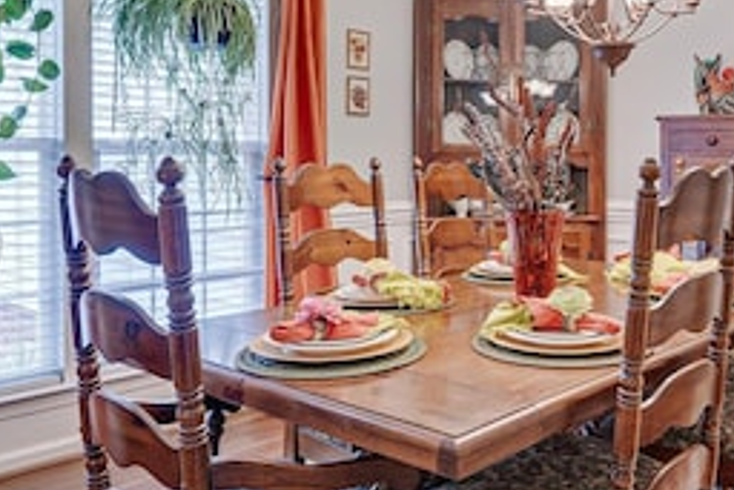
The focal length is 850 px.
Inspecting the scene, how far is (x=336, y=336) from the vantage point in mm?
1710

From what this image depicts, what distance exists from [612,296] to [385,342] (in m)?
0.85

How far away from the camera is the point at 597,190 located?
437 cm

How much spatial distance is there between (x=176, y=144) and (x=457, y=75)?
1613 mm

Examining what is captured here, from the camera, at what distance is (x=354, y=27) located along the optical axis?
4197 mm

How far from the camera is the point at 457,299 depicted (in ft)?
7.59

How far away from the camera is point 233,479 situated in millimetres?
1454

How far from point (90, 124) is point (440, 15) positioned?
6.13 ft

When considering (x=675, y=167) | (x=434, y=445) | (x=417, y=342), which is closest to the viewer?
(x=434, y=445)

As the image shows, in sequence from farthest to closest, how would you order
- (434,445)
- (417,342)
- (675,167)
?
1. (675,167)
2. (417,342)
3. (434,445)

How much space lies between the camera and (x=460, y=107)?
4.49 meters

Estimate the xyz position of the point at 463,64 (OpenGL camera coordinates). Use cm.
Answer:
(53, 98, -447)

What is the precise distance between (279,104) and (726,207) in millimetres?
2616

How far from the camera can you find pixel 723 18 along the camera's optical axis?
3879 mm

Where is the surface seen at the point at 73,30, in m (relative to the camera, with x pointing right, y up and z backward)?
(-1.09, 0.83, -3.34)

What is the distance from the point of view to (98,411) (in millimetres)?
1519

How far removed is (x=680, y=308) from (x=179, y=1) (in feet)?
8.45

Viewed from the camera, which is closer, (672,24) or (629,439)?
(629,439)

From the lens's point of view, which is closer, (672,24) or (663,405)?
(663,405)

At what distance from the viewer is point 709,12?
3.93 meters

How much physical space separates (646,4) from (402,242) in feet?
7.69

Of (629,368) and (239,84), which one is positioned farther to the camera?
(239,84)

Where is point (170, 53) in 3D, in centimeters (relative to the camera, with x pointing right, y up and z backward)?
(-76, 77, -344)
